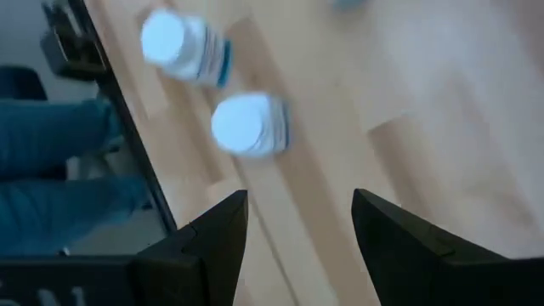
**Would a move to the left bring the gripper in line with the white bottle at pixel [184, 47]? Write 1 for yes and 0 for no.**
1

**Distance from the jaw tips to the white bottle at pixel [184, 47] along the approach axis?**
The white bottle at pixel [184, 47] is 127 mm ahead.

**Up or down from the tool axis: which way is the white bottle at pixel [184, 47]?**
To aim directly at the white bottle at pixel [184, 47], the end effector must shift, in its own frame, up.

